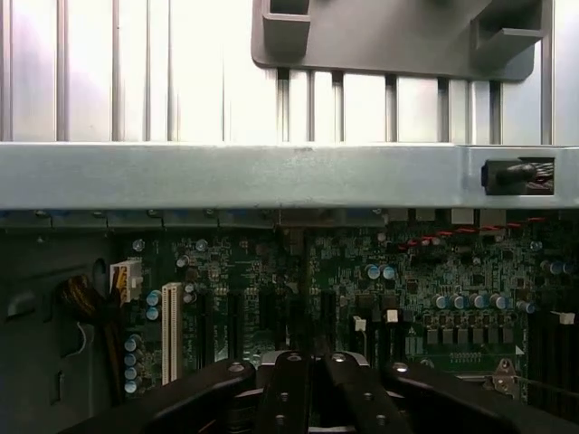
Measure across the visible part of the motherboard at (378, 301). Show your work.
Actual size ≈ 30.2 cm
Endpoints: (124, 314), (567, 293)
Size in the image = √((567 - 124)² + (314 - 293)²) = 443 px
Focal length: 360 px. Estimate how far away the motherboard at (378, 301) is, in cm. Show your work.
Distance from the camera = focal length × actual size / size in the image = 360 × 30.2 / 443 = 24.5 cm
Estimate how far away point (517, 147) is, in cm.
9.2
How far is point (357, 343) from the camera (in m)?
0.227
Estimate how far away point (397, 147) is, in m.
0.090
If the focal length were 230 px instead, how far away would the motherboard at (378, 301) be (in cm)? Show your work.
Distance from the camera = focal length × actual size / size in the image = 230 × 30.2 / 443 = 15.7 cm
